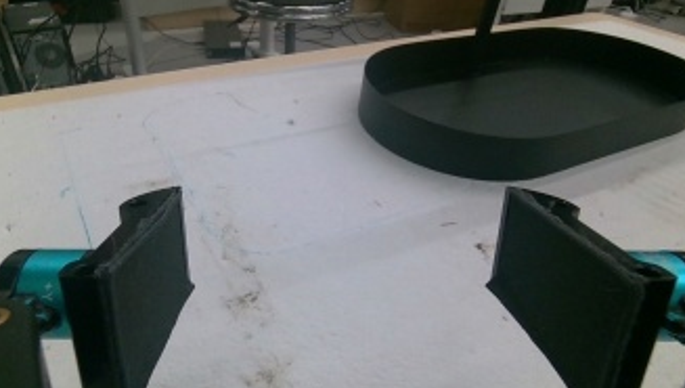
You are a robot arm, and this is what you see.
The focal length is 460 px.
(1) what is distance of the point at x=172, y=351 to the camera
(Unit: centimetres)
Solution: around 16.7 centimetres
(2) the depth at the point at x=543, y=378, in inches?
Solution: around 7.0 inches
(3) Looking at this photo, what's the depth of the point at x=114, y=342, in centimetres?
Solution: around 6.9 centimetres
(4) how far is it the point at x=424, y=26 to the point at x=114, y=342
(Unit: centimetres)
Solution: around 285.9 centimetres
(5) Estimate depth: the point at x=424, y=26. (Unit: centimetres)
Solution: around 270.4 centimetres
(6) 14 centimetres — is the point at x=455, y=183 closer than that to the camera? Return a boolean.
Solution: false
